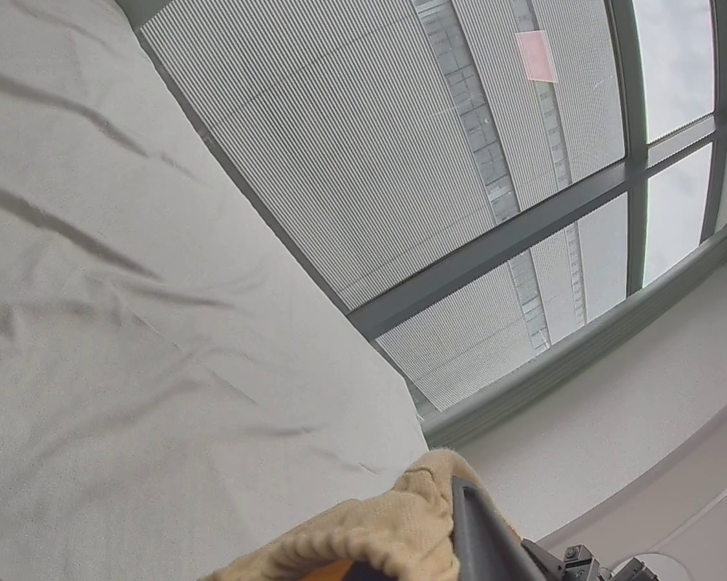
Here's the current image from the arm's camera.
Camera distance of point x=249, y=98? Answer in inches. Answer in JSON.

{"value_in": 38.2}

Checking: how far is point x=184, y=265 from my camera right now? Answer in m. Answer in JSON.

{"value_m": 0.531}

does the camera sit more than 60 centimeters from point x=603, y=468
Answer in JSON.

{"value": true}

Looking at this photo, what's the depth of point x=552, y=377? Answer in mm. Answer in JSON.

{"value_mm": 1749}

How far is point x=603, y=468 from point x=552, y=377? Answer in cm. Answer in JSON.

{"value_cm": 62.2}

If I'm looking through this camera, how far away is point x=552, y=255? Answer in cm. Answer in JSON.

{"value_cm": 146.9}

